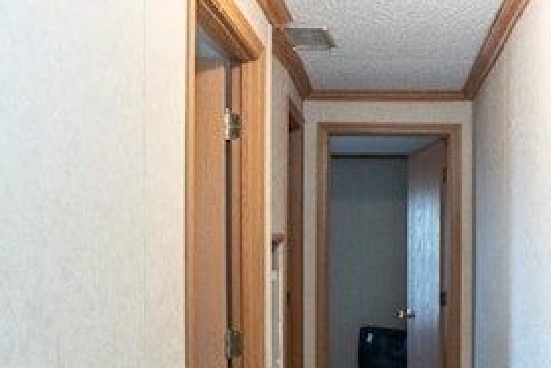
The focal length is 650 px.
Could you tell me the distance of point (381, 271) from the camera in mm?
6750

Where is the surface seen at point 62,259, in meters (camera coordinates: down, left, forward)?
(0.11, 0.29, 1.01)

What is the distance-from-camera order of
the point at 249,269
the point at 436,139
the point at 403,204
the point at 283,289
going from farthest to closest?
1. the point at 403,204
2. the point at 436,139
3. the point at 283,289
4. the point at 249,269

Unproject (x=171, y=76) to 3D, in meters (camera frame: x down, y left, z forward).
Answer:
(-0.23, 0.21, 1.50)

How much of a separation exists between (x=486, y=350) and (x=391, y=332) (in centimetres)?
304

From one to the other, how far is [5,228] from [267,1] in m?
1.84

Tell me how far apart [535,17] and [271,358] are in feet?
5.43

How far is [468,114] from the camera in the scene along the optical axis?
400 centimetres

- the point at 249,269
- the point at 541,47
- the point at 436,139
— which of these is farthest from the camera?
the point at 436,139

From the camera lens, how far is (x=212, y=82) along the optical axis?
247cm

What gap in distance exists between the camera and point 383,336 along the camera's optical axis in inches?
244

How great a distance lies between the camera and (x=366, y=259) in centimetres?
680

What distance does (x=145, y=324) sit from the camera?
131 centimetres

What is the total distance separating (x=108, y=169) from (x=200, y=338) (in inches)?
53.6

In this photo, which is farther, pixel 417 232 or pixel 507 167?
pixel 417 232

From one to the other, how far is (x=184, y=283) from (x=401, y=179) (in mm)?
5451

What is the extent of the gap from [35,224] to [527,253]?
67.6 inches

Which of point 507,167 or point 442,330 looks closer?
point 507,167

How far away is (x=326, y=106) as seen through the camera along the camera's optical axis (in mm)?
4170

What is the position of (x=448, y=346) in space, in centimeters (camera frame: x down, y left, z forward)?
(103, -109, 396)

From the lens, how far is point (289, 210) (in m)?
3.96

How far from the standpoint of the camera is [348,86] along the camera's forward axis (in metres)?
4.00

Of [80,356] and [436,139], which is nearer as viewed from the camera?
[80,356]
